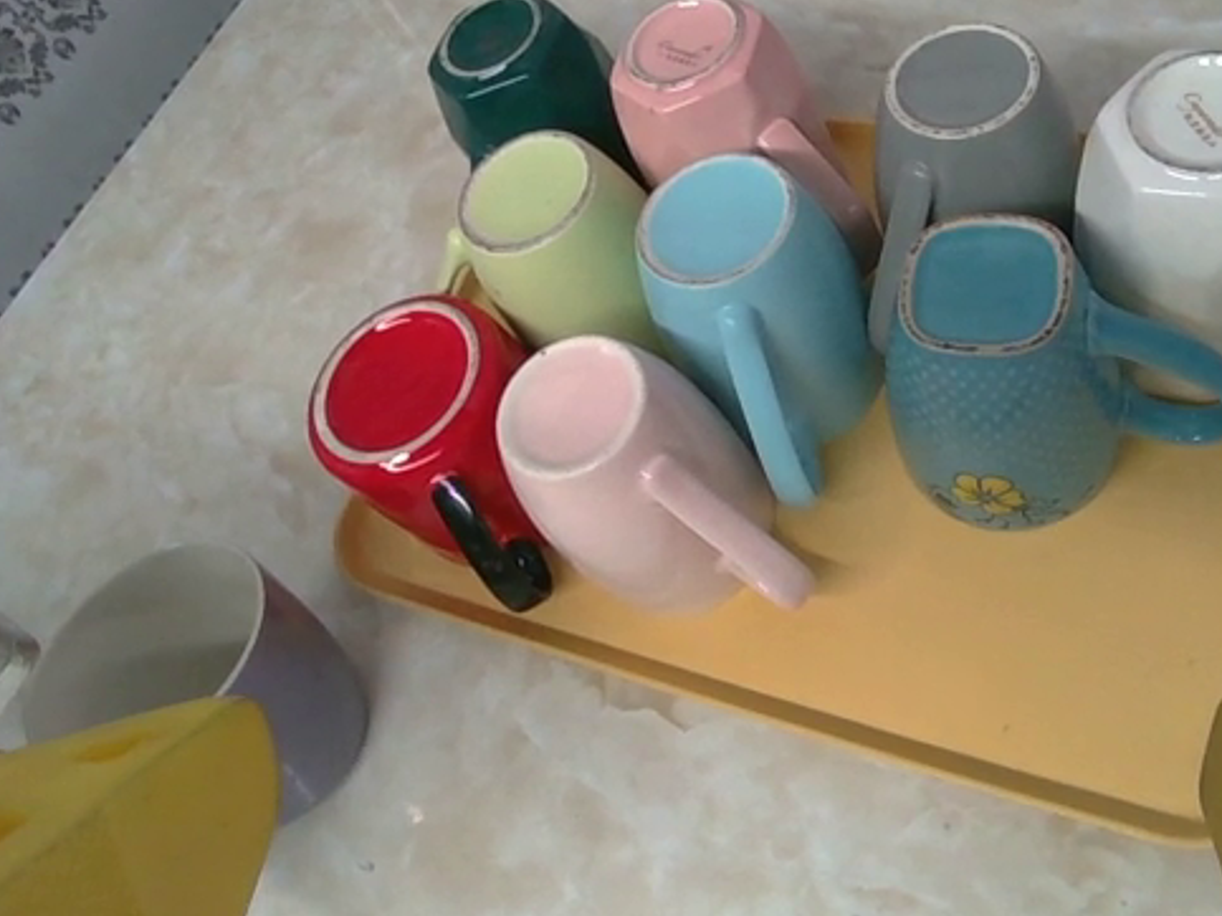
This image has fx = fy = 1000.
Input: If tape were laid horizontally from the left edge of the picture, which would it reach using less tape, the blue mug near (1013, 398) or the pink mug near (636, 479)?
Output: The pink mug
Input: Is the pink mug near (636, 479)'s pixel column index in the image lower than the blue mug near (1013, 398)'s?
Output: Yes
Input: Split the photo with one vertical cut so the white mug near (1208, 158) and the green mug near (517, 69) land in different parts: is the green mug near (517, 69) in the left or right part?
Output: Left
